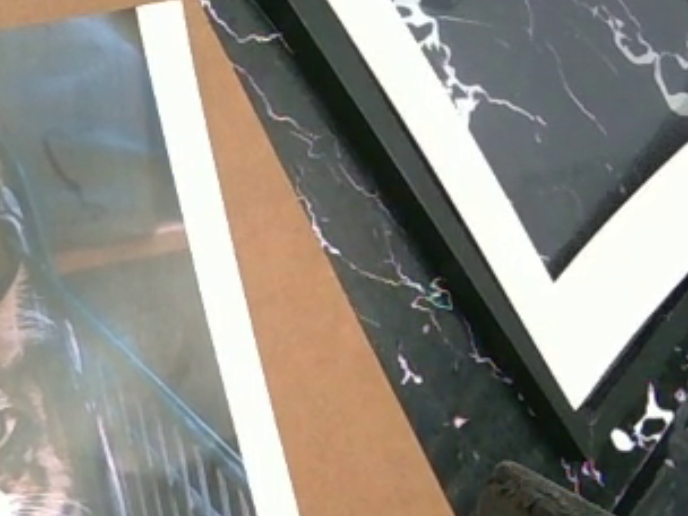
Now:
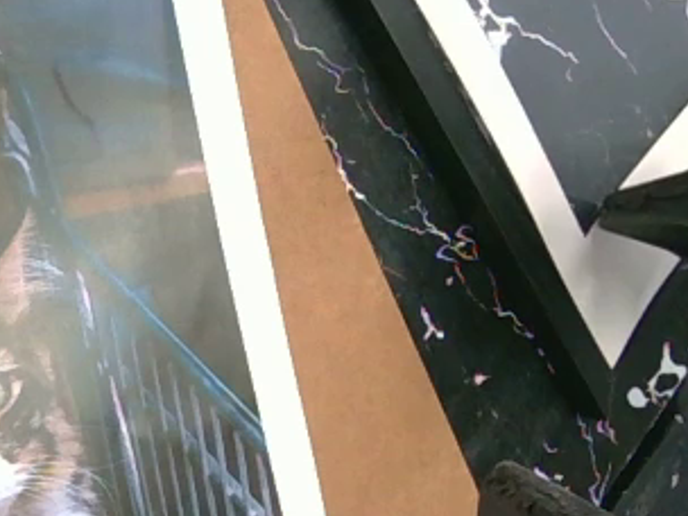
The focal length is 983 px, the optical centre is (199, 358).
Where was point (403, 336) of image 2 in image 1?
[381, 381]
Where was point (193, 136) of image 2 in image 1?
[172, 199]
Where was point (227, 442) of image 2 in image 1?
[210, 478]
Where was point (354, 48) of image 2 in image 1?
[324, 117]
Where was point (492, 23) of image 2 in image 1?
[459, 91]
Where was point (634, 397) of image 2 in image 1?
[619, 440]
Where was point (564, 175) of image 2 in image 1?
[534, 229]
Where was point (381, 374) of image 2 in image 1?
[359, 416]
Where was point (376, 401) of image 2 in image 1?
[356, 442]
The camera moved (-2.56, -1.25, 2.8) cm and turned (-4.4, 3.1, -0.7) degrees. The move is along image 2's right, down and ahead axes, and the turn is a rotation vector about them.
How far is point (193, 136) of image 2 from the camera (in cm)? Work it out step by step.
In image 1: (172, 199)
Lens distortion: small
With the camera's turn undone = (172, 199) rotated by (4.4, -3.1, 0.7) degrees = (120, 119)
Parallax in x = 120 - 193 = -73 px
Pixels from centre = 120 - 199 = -79 px
Depth = (focal length * move right - pixels from centre * move ahead) / parallax = (983 * (-2.56) - (-79) * 2.8) / (-73) = (-2516.48 - (-221.2)) / (-73) = -2295.28 / (-73) = 31.4 cm
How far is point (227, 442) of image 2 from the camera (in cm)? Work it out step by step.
In image 1: (210, 478)
Lens distortion: small
With the camera's turn undone = (210, 478) rotated by (4.4, -3.1, 0.7) degrees = (156, 402)
Parallax in x = 156 - 227 = -71 px
Pixels from centre = 156 - 199 = -43 px
Depth = (focal length * move right - pixels from centre * move ahead) / parallax = (983 * (-2.56) - (-43) * 2.8) / (-71) = (-2516.48 - (-120.4)) / (-71) = -2396.08 / (-71) = 33.7 cm
